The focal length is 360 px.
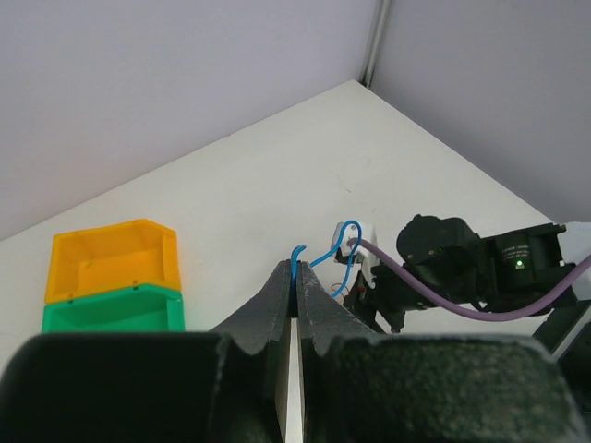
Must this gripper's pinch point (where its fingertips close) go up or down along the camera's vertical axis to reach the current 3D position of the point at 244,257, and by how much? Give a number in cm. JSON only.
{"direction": "down", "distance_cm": 3.8}

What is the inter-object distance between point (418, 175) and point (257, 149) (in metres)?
0.363

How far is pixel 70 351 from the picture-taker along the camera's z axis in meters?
0.032

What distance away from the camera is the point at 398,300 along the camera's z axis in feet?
1.408

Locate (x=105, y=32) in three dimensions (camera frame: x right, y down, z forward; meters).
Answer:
(-0.280, -0.283, 0.521)

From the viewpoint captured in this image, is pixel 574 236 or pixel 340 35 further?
pixel 340 35

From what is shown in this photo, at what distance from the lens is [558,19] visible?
617 mm

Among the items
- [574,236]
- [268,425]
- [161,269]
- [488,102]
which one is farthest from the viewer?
[488,102]

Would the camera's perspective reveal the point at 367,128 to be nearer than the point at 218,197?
No

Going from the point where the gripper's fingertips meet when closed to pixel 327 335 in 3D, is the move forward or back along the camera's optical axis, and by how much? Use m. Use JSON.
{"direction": "back", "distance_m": 0.073}

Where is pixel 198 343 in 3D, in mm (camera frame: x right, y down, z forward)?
(-9, 11, 33)

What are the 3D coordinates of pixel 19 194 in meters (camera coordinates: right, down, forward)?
(-0.469, -0.055, 0.603)

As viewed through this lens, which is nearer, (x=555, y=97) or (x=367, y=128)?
(x=555, y=97)

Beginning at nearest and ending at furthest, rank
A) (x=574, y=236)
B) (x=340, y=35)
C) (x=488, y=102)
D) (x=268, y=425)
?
1. (x=268, y=425)
2. (x=574, y=236)
3. (x=488, y=102)
4. (x=340, y=35)

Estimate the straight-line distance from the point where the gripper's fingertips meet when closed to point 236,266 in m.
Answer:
0.507

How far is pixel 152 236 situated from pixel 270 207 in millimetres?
226

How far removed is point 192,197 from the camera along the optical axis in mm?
723

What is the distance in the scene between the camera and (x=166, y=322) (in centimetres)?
57.3

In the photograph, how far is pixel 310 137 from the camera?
2.767 ft

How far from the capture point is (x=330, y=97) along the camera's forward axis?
93.6cm

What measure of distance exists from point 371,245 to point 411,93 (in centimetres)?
66.0

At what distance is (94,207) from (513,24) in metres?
0.867

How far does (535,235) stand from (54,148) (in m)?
0.691

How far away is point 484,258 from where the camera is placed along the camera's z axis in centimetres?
37.0

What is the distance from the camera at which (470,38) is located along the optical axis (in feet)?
2.441

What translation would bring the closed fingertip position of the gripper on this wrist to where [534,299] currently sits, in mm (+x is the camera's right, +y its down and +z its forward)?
(227, 52, 192)

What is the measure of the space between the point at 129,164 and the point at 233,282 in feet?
1.051
